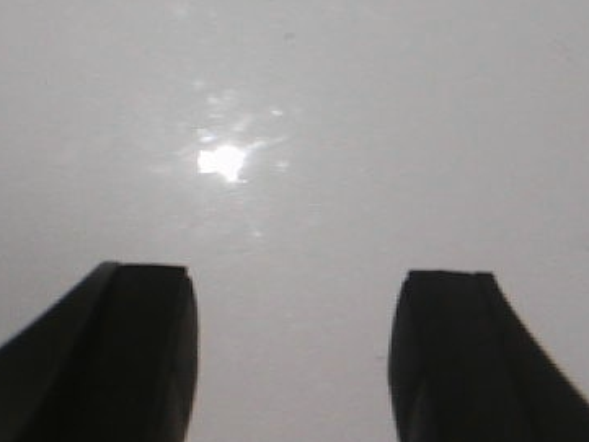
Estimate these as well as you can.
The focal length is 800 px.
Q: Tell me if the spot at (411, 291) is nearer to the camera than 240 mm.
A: Yes
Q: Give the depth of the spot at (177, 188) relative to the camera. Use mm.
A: About 466 mm
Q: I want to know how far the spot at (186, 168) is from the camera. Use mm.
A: About 470 mm
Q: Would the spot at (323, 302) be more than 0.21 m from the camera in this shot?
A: Yes
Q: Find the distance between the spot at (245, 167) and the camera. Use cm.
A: About 46.5 cm
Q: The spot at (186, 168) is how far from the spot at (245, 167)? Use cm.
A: About 3.5 cm
